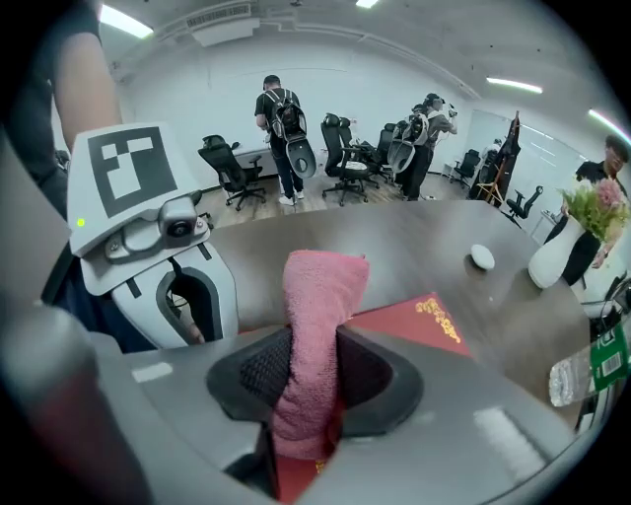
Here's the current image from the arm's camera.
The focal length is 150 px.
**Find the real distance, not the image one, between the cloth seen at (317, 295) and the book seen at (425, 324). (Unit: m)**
Approximately 0.117 m

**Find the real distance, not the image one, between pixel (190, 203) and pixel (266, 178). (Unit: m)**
Approximately 3.114 m

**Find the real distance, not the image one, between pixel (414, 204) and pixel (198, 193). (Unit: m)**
Approximately 2.120 m

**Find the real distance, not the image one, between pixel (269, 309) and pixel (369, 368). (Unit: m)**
Approximately 0.160 m

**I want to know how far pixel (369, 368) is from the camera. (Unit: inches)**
Approximately 2.5 in

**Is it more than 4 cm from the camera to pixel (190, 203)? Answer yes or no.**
Yes

